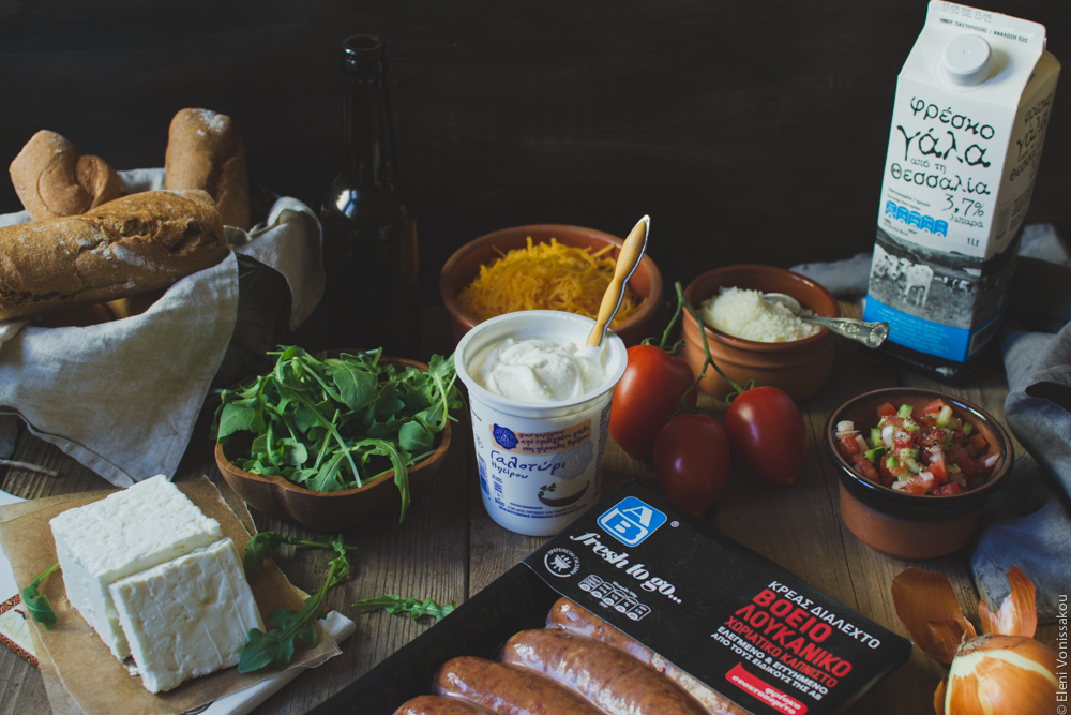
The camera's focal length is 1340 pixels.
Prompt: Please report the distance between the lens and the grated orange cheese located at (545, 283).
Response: 92.8cm

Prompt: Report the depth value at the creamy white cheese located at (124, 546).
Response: 70.7cm

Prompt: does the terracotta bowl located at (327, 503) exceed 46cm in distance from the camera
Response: yes

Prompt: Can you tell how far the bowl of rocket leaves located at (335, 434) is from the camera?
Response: 79.1cm

